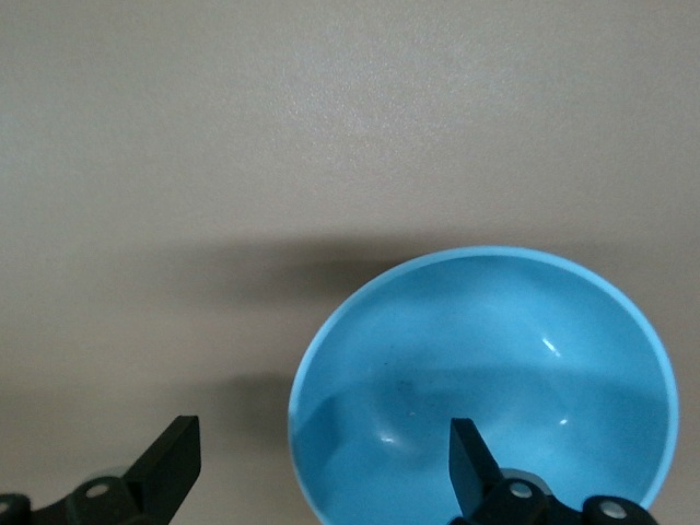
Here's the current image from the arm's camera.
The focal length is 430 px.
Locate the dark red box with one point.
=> no dark red box visible
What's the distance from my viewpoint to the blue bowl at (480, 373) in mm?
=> about 191 millimetres
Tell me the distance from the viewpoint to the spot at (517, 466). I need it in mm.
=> about 187 millimetres
